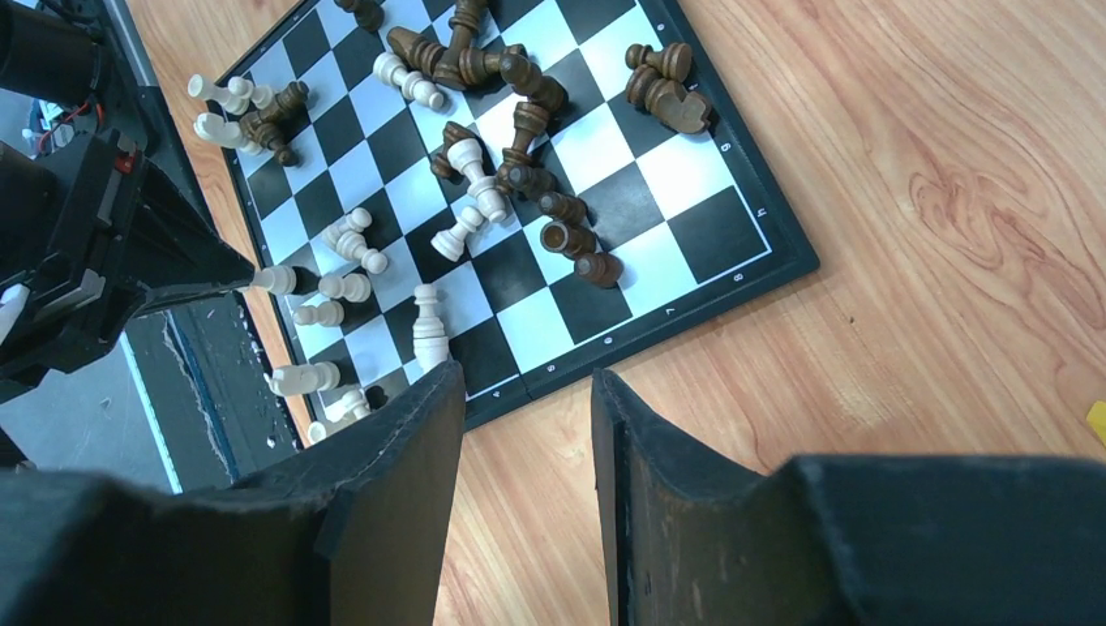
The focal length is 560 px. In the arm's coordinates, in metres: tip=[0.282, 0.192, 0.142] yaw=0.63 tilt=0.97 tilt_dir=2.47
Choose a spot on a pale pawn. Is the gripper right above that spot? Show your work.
Pale pawn: pixel (420, 90)
Where the gripper would land: (630, 357)
Offset right in the image ≈ -0.104 m
Offset up in the image ≈ 0.136 m
Image right, in the arm's axes = (cos(yaw), sin(yaw)) = (cos(0.63), sin(0.63)) = (0.808, 0.589)
Image up, in the arm's axes = (-sin(yaw), cos(yaw)) = (-0.589, 0.808)
Move = offset right · image right + offset up · image up = -0.104 · (0.808, 0.589) + 0.136 · (-0.589, 0.808) = (-0.164, 0.049) m
New position = tip + move = (0.282, 0.192) + (-0.164, 0.049) = (0.118, 0.241) m
Distance to move = √((-0.164)² + 0.049²) = 0.171 m
Lined up (within 0.02 m)? 0.171 ≥ 0.02, so no
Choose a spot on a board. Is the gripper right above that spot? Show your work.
Board: pixel (689, 211)
Where the gripper would land: (630, 357)
Offset right in the image ≈ 0.029 m
Offset up in the image ≈ 0.063 m
Image right, in the arm's axes = (cos(yaw), sin(yaw)) = (cos(0.63), sin(0.63)) = (0.808, 0.589)
Image up, in the arm's axes = (-sin(yaw), cos(yaw)) = (-0.589, 0.808)
Move = offset right · image right + offset up · image up = 0.029 · (0.808, 0.589) + 0.063 · (-0.589, 0.808) = (-0.014, 0.068) m
New position = tip + move = (0.282, 0.192) + (-0.014, 0.068) = (0.268, 0.260) m
Distance to move = √((-0.014)² + 0.068²) = 0.069 m
Lined up (within 0.02 m)? 0.069 ≥ 0.02, so no
